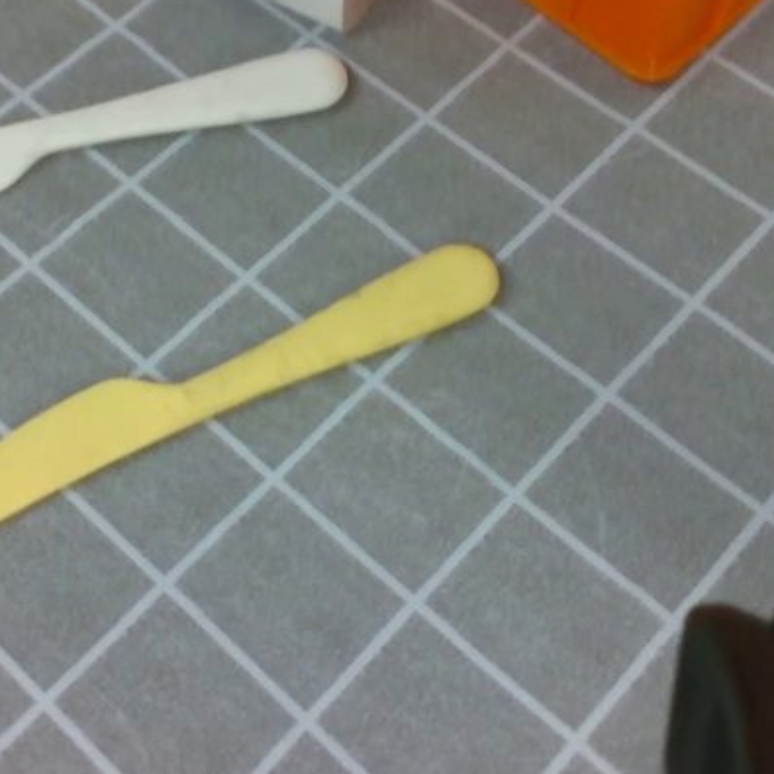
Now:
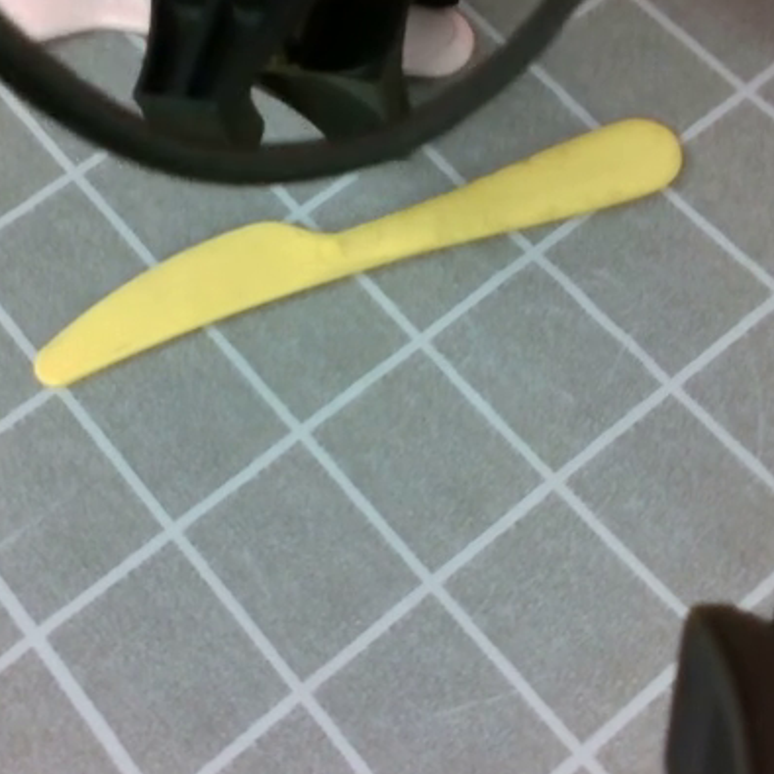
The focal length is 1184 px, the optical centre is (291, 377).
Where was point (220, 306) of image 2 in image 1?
[74, 469]
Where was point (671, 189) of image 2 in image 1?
[493, 306]
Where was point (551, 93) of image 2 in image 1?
[375, 228]
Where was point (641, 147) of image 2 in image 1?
[460, 272]
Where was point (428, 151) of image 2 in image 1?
[265, 294]
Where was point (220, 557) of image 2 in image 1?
[94, 723]
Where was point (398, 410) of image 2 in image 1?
[258, 550]
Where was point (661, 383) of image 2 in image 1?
[505, 493]
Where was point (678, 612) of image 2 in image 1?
[545, 718]
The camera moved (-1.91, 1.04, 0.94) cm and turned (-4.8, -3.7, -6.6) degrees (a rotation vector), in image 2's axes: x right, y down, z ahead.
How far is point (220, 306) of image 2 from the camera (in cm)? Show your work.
In image 1: (74, 469)
Lens distortion: small
With the camera's turn undone = (74, 469) rotated by (4.8, 3.7, 6.6) degrees = (149, 349)
Shift in x = 149 - 220 = -71 px
Pixels from centre = 149 - 291 = -142 px
Depth = (focal length · move right - pixels from centre · move ahead) / shift = (1184 · (-1.91) - (-142) · 0.94) / (-71) = (-2261.44 - (-133.48)) / (-71) = -2127.96 / (-71) = 30.0 cm
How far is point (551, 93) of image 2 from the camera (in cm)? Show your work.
In image 1: (375, 228)
Lens distortion: small
With the camera's turn undone = (375, 228) rotated by (4.8, 3.7, 6.6) degrees = (477, 140)
Shift in x = 477 - 551 = -74 px
Pixels from centre = 477 - 291 = 186 px
Depth = (focal length · move right - pixels from centre · move ahead) / shift = (1184 · (-1.91) - 186 · 0.94) / (-74) = (-2261.44 - 174.84) / (-74) = -2436.28 / (-74) = 32.9 cm
